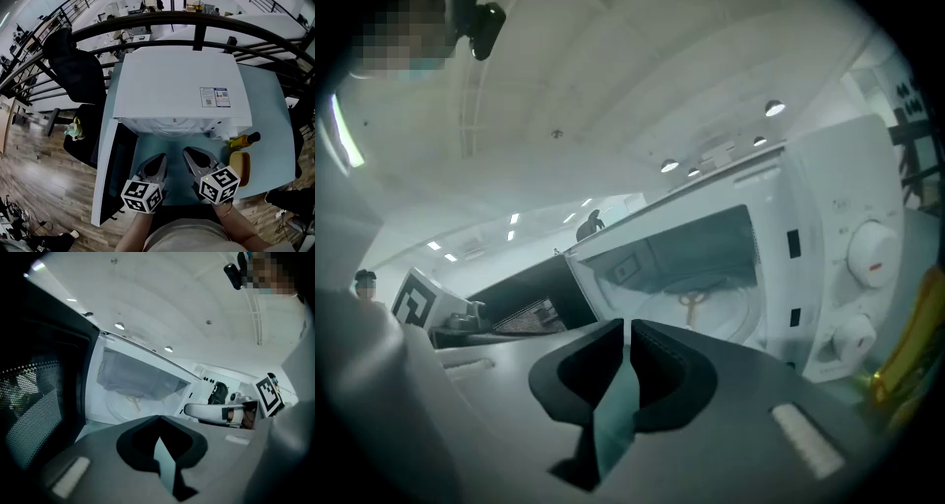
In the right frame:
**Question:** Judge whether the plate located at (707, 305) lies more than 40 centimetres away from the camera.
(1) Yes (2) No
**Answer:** (2) No

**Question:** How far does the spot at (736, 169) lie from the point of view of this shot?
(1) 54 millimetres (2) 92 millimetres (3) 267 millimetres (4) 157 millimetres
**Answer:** (2) 92 millimetres

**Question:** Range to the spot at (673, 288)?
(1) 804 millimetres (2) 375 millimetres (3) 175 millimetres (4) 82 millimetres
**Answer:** (2) 375 millimetres

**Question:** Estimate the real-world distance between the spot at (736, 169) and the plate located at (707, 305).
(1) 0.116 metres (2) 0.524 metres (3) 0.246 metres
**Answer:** (3) 0.246 metres

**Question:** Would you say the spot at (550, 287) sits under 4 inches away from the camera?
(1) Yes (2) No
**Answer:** (2) No

